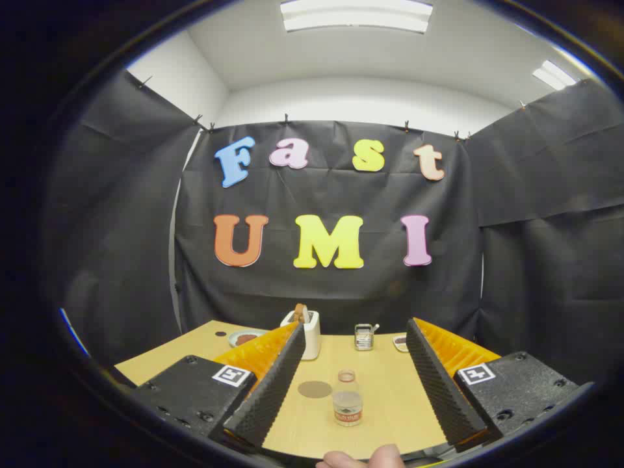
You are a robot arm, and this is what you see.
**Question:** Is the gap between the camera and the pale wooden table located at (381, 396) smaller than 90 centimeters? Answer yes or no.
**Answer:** Yes.

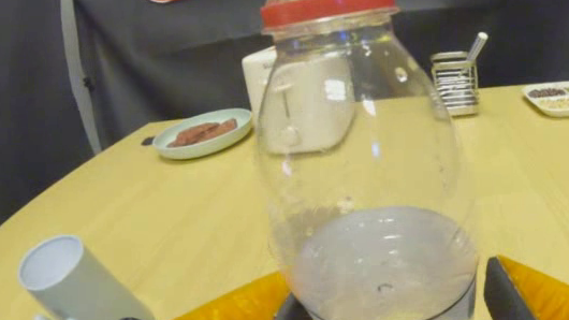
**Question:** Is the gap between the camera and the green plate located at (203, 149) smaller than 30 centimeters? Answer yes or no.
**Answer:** No.

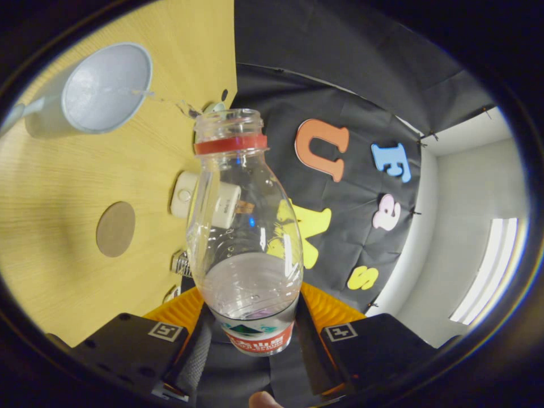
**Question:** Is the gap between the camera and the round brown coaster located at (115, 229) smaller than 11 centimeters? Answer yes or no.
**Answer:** No.

